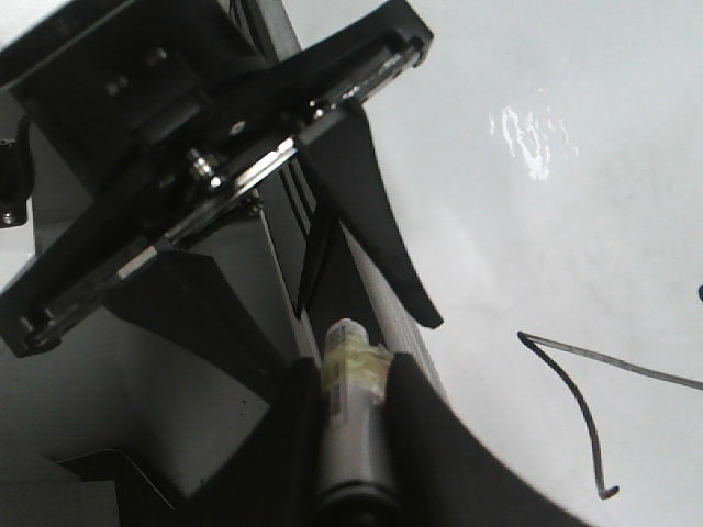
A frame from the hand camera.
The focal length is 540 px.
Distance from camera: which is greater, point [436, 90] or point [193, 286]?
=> point [436, 90]
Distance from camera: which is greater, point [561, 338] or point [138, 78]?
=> point [561, 338]
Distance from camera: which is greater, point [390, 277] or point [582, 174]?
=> point [582, 174]
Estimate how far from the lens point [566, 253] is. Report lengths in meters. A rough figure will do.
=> 0.26
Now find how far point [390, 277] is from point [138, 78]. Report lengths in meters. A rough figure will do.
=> 0.09
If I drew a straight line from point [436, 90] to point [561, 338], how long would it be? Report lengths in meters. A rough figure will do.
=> 0.16
